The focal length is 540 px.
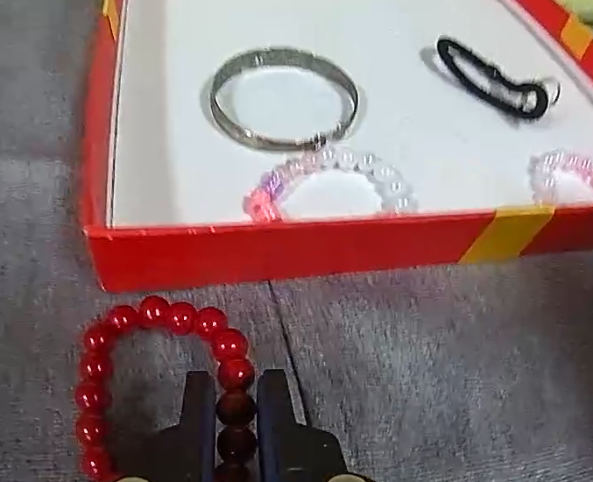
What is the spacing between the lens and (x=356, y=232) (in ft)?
0.513

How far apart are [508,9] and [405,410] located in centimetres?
30.4

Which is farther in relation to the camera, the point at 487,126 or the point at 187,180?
the point at 487,126

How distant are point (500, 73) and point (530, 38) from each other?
8.4cm

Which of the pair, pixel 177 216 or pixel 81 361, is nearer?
pixel 81 361

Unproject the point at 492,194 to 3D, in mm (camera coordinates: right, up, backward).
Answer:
(78, 18, -204)

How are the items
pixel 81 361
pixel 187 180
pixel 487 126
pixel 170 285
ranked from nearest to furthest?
pixel 81 361
pixel 170 285
pixel 187 180
pixel 487 126

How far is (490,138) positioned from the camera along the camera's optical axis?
0.226m

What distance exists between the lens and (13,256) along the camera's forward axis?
15.6 cm

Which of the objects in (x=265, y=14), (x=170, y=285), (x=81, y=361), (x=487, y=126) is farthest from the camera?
(x=265, y=14)

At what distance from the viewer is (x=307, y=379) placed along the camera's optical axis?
0.146m

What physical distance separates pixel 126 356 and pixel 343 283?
71mm

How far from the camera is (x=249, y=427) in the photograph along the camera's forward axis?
123 millimetres

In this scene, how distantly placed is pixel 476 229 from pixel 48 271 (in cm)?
13.6

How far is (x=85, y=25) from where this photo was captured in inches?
10.17

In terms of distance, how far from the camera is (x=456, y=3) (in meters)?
0.318

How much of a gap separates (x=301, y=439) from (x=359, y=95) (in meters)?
0.171

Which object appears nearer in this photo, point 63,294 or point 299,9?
point 63,294

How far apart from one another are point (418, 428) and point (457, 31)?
0.238 metres

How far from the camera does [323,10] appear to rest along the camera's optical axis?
281mm

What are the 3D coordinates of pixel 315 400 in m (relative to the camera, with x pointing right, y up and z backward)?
(0.006, -0.043, -0.142)

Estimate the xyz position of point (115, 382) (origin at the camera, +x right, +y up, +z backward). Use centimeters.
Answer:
(-4.8, -3.8, -13.6)

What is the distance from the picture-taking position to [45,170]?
0.603 feet
